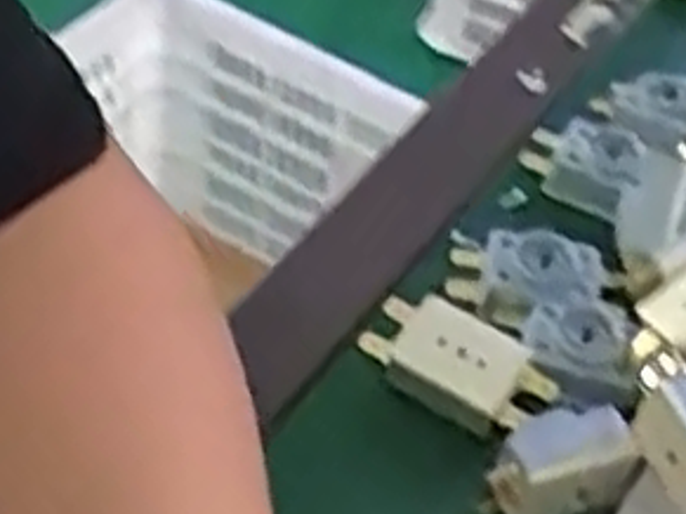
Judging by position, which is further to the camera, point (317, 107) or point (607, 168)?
point (317, 107)

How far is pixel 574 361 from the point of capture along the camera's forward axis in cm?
42.4

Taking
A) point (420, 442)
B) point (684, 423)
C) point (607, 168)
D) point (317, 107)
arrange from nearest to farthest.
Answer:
point (684, 423)
point (420, 442)
point (607, 168)
point (317, 107)

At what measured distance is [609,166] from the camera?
489 mm

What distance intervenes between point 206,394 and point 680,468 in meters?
0.133

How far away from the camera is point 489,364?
0.416 meters

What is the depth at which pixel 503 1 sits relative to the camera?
6.006ft

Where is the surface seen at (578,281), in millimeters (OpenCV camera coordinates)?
(77, 8, 450)

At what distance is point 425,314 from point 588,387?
54 mm

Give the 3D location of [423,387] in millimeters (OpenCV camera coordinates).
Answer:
(24, 40, 418)

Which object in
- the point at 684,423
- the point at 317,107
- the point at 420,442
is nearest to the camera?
the point at 684,423

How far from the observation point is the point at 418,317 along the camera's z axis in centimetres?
42.9

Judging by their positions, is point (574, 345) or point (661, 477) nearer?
point (661, 477)

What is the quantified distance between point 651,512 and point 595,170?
145 millimetres

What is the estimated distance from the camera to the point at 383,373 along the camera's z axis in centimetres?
42.3

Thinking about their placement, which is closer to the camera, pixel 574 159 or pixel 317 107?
pixel 574 159

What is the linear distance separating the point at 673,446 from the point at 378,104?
1.025 metres

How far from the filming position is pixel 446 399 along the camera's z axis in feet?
1.370

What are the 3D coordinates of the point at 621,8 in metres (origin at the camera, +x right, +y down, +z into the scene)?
(0.120, -0.107, 0.598)

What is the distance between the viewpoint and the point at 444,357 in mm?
419

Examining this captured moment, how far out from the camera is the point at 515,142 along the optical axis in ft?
1.727

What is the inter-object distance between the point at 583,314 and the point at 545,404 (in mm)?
37

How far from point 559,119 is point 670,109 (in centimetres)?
4.1
